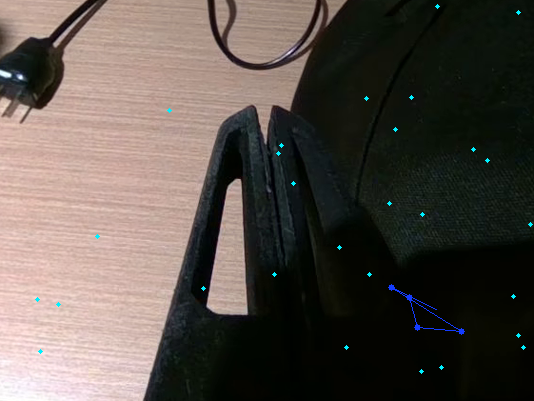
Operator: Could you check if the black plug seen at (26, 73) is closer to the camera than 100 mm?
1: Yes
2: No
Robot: 2
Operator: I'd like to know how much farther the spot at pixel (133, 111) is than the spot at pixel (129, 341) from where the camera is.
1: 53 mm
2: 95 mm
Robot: 1
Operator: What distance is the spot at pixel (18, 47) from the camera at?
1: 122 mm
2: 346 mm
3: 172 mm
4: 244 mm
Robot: 2
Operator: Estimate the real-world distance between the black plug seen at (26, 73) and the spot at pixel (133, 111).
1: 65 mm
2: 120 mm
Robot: 1
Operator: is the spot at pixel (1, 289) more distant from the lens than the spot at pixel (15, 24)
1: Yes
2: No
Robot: 2
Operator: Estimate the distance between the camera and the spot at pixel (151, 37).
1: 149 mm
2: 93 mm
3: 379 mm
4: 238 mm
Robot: 3
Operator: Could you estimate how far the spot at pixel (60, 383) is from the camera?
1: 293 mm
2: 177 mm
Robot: 1
